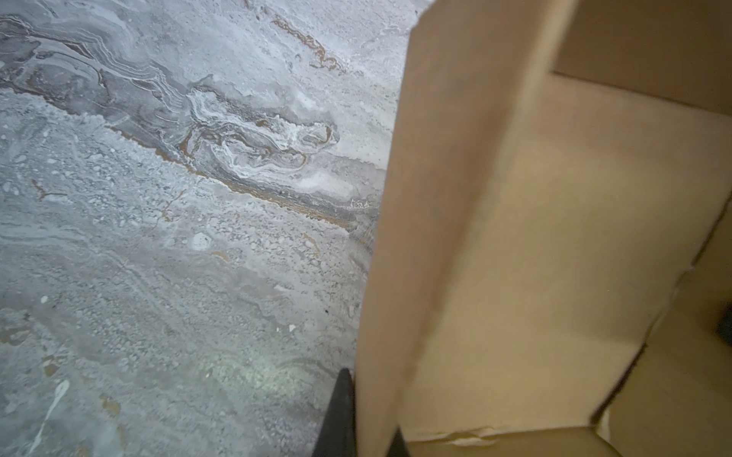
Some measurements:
Compared with the fingertips, the paper box seen at (535,237) sits off to the side by 3.6 in to the right.
Relative to where the jaws point in the wrist view, the paper box seen at (535,237) is 1.1 in up.
For the fingertips to be even with the paper box seen at (535,237), the arm must advance 2.1 in.
